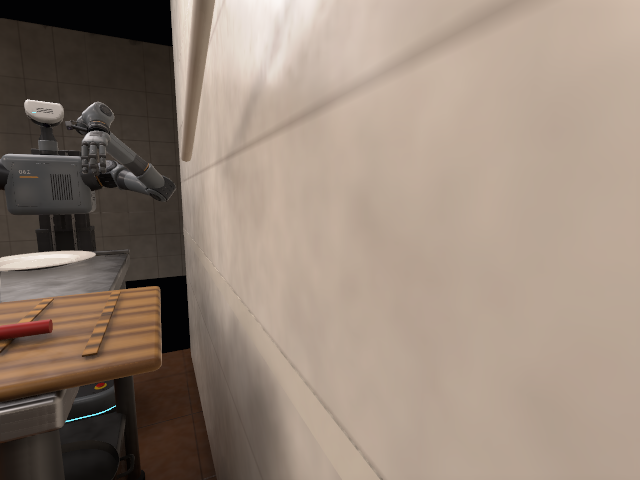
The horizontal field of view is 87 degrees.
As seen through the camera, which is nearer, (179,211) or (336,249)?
(336,249)

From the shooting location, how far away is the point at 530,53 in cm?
13.9

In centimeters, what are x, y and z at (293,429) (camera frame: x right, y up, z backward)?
(-3.5, -24.9, -44.3)

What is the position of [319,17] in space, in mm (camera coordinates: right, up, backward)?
(0, 201, -305)

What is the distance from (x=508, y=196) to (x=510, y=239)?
19 mm

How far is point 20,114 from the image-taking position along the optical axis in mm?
3765

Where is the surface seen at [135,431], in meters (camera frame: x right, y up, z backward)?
(-0.700, -0.726, -1.278)

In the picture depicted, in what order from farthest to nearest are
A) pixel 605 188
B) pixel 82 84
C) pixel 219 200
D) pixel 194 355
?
pixel 82 84 > pixel 194 355 > pixel 219 200 > pixel 605 188

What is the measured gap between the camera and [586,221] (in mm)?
124

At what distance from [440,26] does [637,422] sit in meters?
0.193

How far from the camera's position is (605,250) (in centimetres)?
11.9

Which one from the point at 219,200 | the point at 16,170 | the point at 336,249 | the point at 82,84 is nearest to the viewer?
the point at 336,249

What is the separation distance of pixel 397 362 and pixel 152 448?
1716 millimetres

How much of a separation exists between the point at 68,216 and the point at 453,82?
1886 mm

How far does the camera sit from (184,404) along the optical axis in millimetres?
1811

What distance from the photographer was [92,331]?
494mm

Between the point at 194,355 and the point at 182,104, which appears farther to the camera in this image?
the point at 194,355

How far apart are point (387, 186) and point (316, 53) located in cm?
16.9

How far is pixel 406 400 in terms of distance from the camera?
226mm

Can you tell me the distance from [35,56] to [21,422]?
4983 millimetres

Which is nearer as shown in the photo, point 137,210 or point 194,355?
point 194,355

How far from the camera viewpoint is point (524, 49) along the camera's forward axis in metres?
0.141

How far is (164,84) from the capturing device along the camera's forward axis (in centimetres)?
433.3
